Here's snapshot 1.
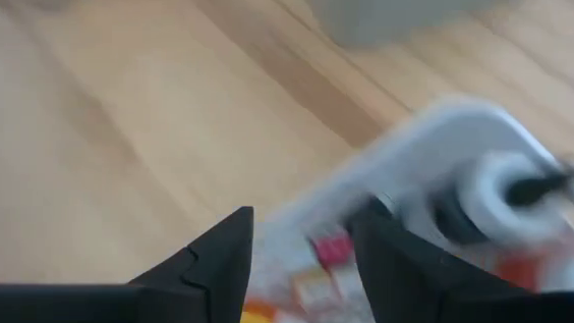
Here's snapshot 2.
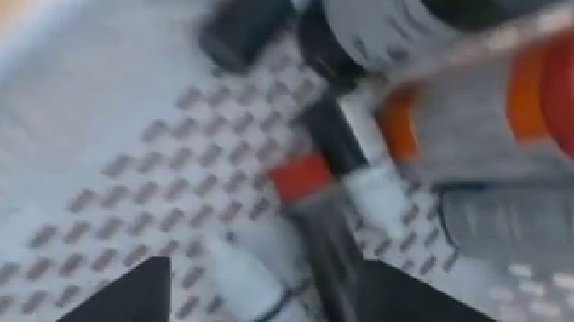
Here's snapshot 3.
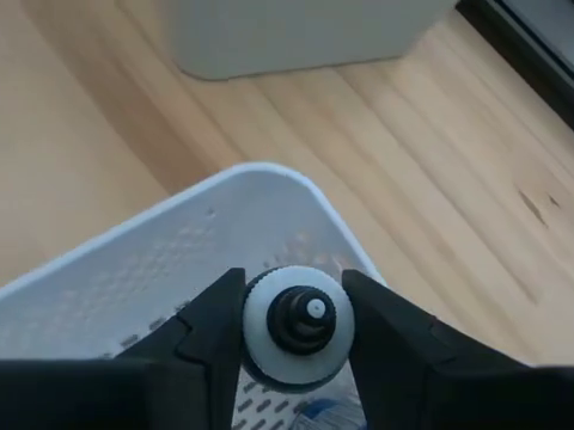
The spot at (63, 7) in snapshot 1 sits 28.1 cm from the camera.
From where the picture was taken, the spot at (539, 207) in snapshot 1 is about 12.1 cm away.
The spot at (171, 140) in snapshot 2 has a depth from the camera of 16.3 cm.
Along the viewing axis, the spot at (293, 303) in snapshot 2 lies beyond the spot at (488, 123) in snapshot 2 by 2.5 cm.
